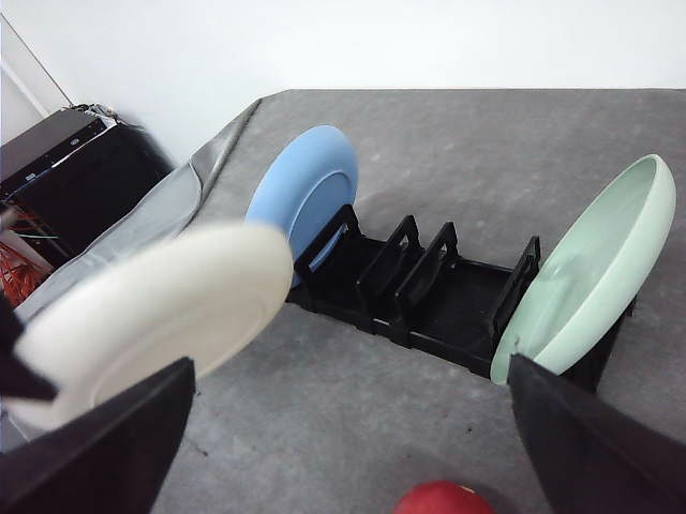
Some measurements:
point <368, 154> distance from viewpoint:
77.5 centimetres
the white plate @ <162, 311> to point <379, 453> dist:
23.1 centimetres
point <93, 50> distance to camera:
151.8 centimetres
